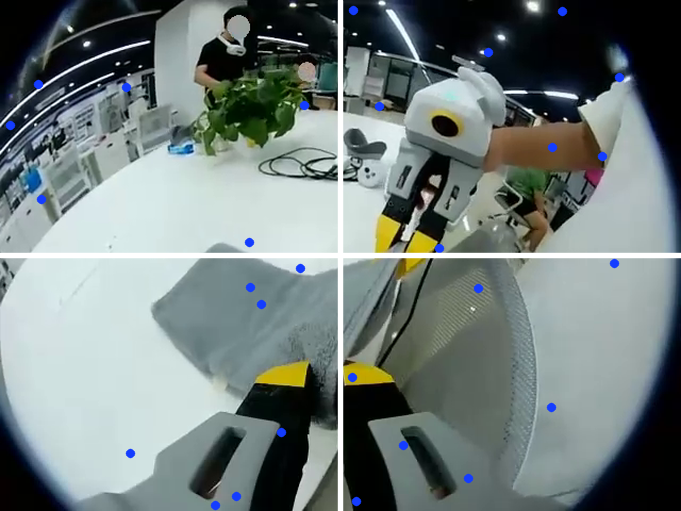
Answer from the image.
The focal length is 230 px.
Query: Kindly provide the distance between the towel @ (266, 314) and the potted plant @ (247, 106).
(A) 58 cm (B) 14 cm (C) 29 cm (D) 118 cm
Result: A
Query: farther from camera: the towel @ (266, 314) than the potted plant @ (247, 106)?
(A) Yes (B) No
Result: B
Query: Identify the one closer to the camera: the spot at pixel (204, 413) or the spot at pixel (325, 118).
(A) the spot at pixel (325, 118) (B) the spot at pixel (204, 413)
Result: B
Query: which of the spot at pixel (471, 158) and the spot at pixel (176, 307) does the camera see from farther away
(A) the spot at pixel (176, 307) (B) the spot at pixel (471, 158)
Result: A
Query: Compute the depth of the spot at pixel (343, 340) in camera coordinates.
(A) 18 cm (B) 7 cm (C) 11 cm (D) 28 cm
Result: C
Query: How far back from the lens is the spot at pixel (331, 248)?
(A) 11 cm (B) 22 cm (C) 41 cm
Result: C
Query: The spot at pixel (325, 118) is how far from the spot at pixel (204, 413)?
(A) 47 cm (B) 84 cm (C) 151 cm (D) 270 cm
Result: C
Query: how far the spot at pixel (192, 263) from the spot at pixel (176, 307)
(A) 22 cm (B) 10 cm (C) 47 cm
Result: B
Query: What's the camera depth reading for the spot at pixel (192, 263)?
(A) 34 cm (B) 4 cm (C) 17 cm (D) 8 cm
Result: A
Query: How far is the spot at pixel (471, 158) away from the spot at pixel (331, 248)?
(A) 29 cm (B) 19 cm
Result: A
